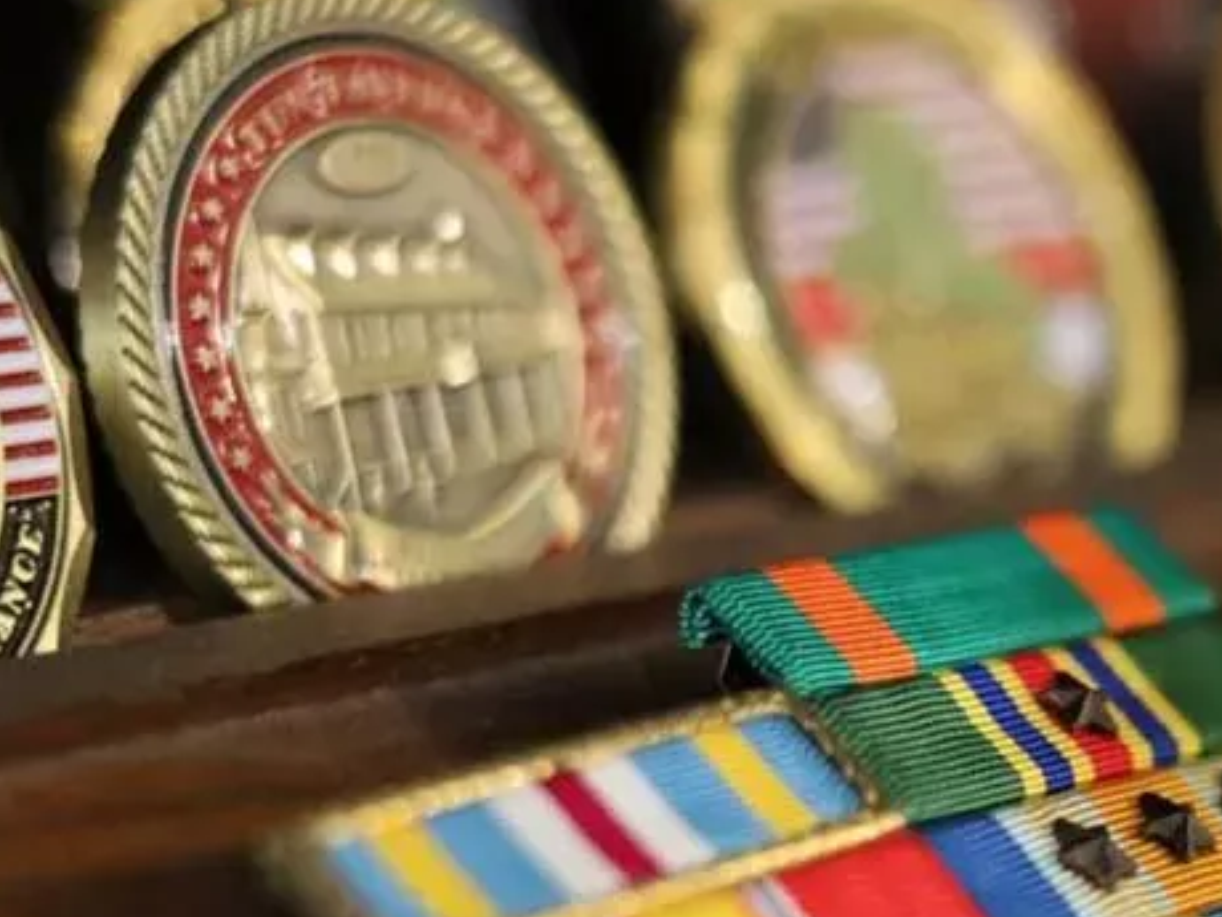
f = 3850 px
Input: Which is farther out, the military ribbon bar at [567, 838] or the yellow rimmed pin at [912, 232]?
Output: The yellow rimmed pin.
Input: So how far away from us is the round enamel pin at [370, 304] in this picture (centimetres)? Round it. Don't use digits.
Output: Twenty-six centimetres.
